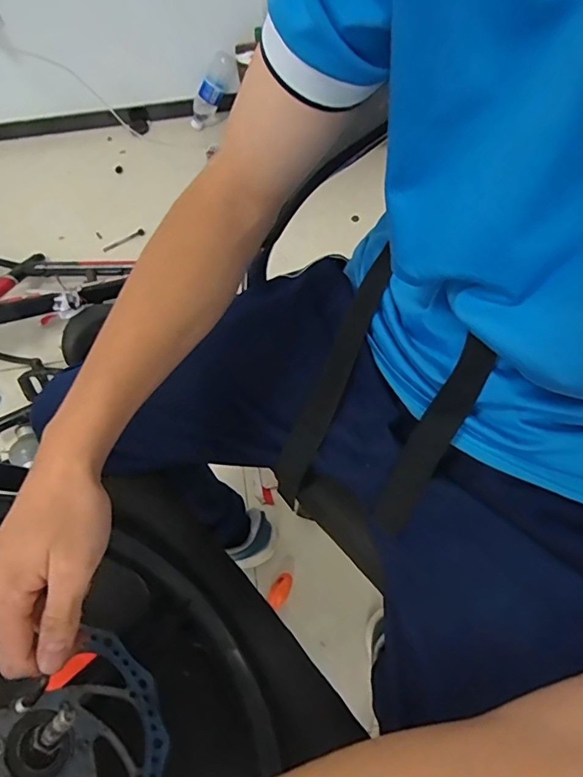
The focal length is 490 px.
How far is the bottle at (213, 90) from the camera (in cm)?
141.3
